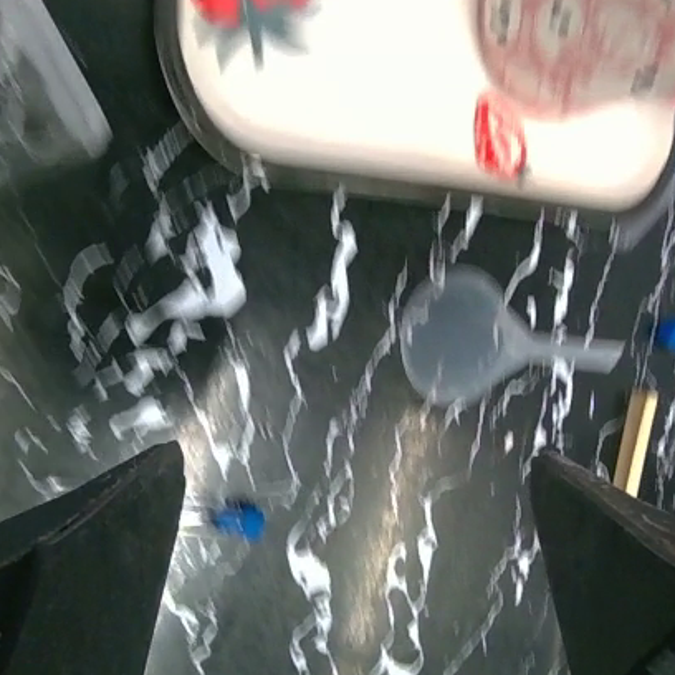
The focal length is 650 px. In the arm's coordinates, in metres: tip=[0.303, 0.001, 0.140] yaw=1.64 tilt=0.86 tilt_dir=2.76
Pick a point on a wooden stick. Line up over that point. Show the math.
Wooden stick: pixel (642, 401)
Spot straight below the gripper: (218, 391)
Error right in the picture ≈ 0.240 m
Error up in the picture ≈ -0.016 m
Picture right, in the arm's axes = (cos(yaw), sin(yaw)) = (cos(1.64), sin(1.64)) = (-0.069, 0.998)
Picture up, in the arm's axes = (-sin(yaw), cos(yaw)) = (-0.998, -0.069)
Move = error right · picture right + error up · picture up = 0.240 · (-0.069, 0.998) + (-0.016) · (-0.998, -0.069) = (-0.001, 0.241) m
New position = tip + move = (0.303, 0.001) + (-0.001, 0.241) = (0.302, 0.242) m
Length of the move = √((-0.001)² + 0.241²) = 0.241 m
Lined up before moving (within 0.02 m)? 0.241 ≥ 0.02, so no
